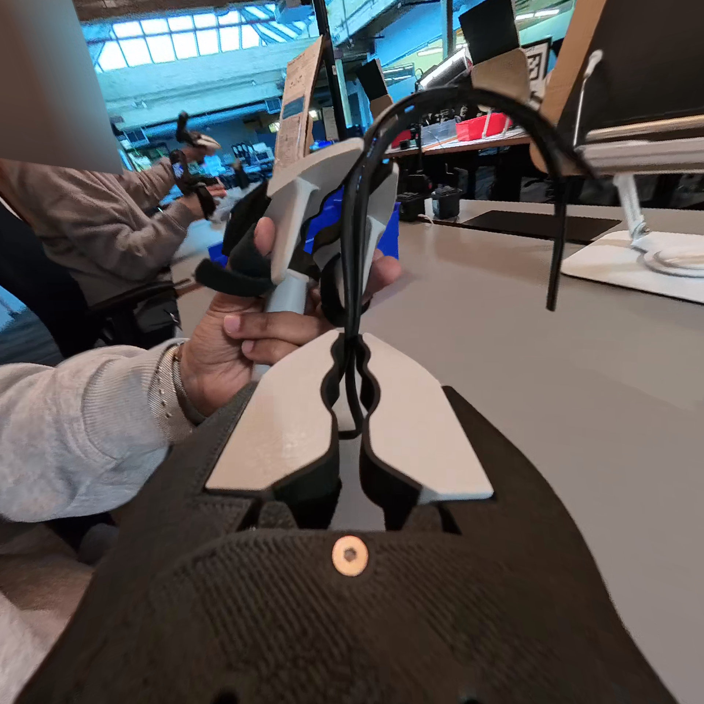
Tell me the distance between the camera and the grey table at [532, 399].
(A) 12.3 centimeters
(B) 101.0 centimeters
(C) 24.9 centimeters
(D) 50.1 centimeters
C
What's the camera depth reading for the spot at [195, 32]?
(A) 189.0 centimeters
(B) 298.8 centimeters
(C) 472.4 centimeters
C
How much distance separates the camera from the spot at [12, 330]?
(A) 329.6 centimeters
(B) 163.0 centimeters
A
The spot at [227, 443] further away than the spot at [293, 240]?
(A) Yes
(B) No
B
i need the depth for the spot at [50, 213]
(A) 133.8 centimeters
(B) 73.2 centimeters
B
